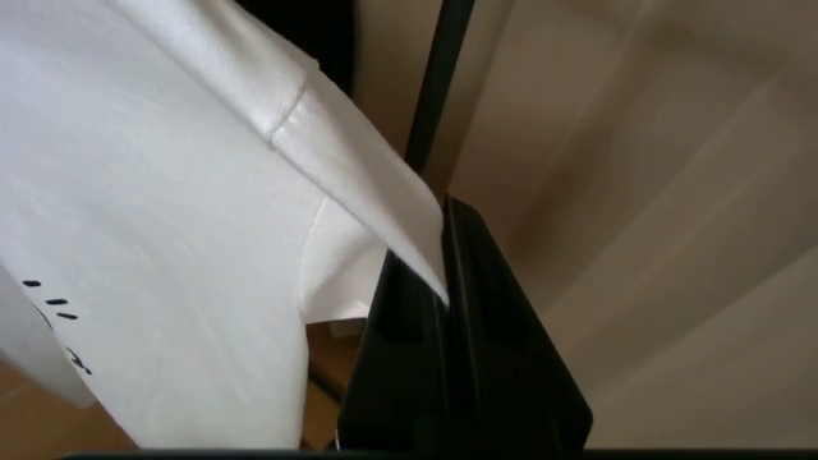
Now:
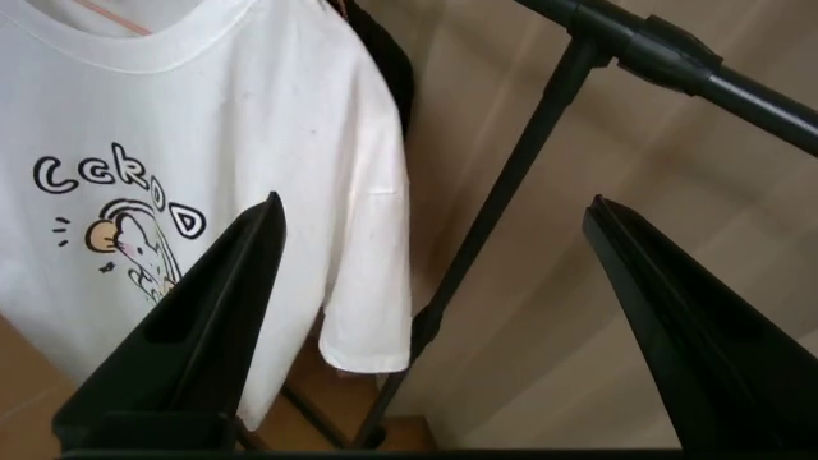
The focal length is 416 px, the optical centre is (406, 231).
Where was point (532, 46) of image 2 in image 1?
out of view
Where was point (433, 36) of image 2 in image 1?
out of view
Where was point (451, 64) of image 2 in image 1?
out of view
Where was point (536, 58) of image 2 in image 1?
out of view
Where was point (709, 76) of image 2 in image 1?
out of view
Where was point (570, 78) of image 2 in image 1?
out of view
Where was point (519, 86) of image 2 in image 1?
out of view
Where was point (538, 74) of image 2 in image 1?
out of view
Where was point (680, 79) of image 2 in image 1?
out of view
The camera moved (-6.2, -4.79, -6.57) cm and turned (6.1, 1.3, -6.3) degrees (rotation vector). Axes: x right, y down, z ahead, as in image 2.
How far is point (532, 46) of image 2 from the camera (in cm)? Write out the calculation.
Same point in image 1: out of view, so can't triangulate
Depth by eye: about 53.8 cm
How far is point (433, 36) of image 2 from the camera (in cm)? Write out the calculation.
Same point in image 1: out of view, so can't triangulate
Depth by eye: about 62.8 cm
